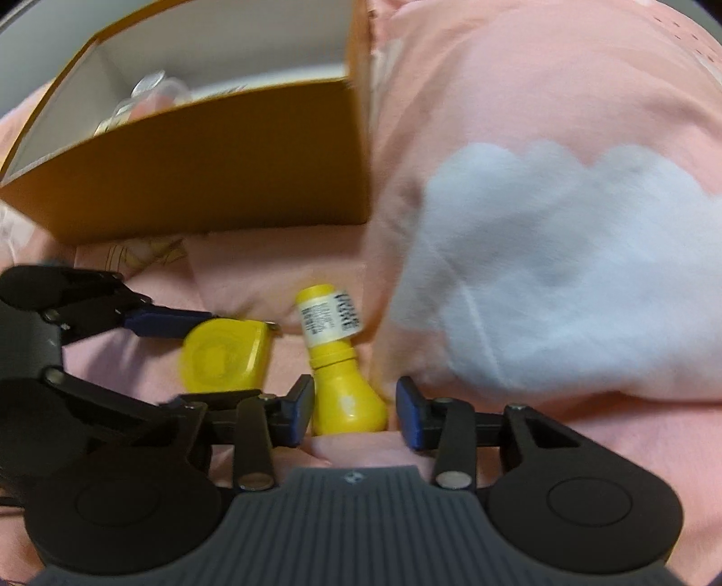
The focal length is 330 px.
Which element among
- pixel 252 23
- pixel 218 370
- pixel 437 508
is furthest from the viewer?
pixel 252 23

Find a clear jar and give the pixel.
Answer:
(148, 90)

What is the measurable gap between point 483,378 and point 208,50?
37.7 cm

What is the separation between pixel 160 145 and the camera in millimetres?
132

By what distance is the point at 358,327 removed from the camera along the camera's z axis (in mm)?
165

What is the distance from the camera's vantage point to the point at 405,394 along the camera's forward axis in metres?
0.119

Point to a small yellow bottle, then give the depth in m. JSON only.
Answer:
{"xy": [338, 365], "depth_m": 0.153}

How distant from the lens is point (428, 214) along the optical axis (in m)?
0.124

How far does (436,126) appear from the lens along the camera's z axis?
12.8 cm

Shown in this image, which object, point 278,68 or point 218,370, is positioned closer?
point 218,370

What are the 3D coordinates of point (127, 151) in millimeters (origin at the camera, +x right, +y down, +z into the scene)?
(-116, -78, 131)

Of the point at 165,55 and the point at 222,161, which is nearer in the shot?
the point at 222,161

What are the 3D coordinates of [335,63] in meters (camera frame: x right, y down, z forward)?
(-0.018, -0.222, 0.256)

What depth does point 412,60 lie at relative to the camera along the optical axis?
18.1 centimetres

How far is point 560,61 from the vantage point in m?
0.099

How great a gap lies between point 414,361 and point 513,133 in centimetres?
9.9

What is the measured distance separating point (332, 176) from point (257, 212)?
60 mm

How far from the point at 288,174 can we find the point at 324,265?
0.056m

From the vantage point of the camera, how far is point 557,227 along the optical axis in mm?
96
